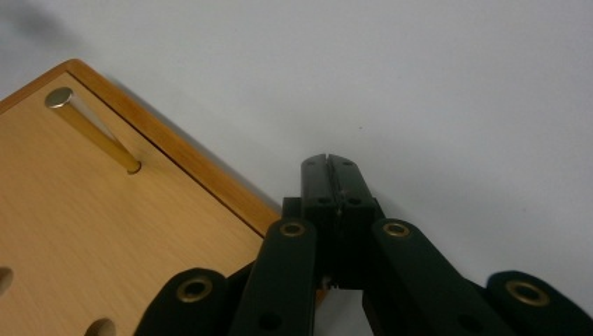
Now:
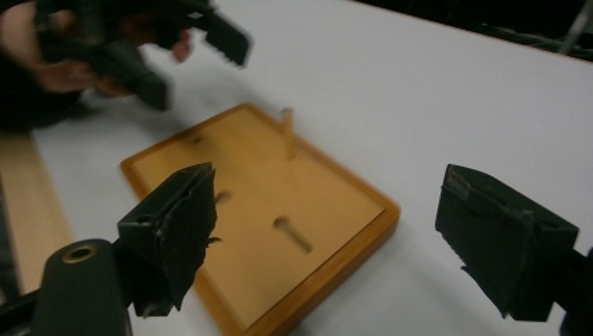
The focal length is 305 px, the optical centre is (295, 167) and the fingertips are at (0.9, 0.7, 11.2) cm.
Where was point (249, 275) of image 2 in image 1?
out of view
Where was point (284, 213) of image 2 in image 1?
[106, 314]
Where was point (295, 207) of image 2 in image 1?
[129, 291]
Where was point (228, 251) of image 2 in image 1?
out of view
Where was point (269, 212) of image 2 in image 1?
[79, 308]
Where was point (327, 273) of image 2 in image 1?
out of view
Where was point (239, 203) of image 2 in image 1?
[21, 296]
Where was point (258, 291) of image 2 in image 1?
out of view
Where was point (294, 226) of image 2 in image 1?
out of view
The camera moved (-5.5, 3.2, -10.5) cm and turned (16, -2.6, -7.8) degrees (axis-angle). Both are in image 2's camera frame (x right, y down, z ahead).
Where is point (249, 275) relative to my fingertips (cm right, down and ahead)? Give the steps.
Same point in image 1: out of view, so can't triangulate
Depth ≈ 15.9 cm
Right of the camera = (x − centre x) × depth ÷ focal length = (249 − 295) × 15.9 ÷ 305 = -2.4 cm
Down from the camera = (y − centre y) × depth ÷ focal length = (275 − 167) × 15.9 ÷ 305 = 5.6 cm
Offset = (right, down, depth) − fingertips = (-2.4, 5.6, 15.9) − (0.9, 0.7, 11.2) = (-3.3, 4.9, 4.7) cm
Would the fingertips close on that exact spot? no
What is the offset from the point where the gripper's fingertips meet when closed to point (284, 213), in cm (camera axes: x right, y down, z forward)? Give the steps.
Same point in image 1: (106, 314)
Lens distortion: small
With the camera's turn undone = (106, 314) rotated by (-16, 2.6, 7.8) degrees = (65, 398)
Parallax in x = 65 − 284 = -219 px
Pixels from centre = 65 − 295 = -230 px
Depth = (focal length × move right − pixels from centre × move ahead) ÷ parallax = (305 × (-5.5) − (-230) × (-10.5)) ÷ (-219) = (-1677.5 − 2415) ÷ (-219) = -4092.5 ÷ (-219) = 18.7 cm
Right of the camera = (x − centre x) × depth ÷ focal length = (284 − 295) × 18.7 ÷ 305 = -0.7 cm
Down from the camera = (y − centre y) × depth ÷ focal length = (213 − 167) × 18.7 ÷ 305 = 2.8 cm
Offset = (right, down, depth) − fingertips = (-0.7, 2.8, 18.7) − (0.9, 0.7, 11.2) = (-1.6, 2.1, 7.5) cm
Would the fingertips close on that exact spot? no
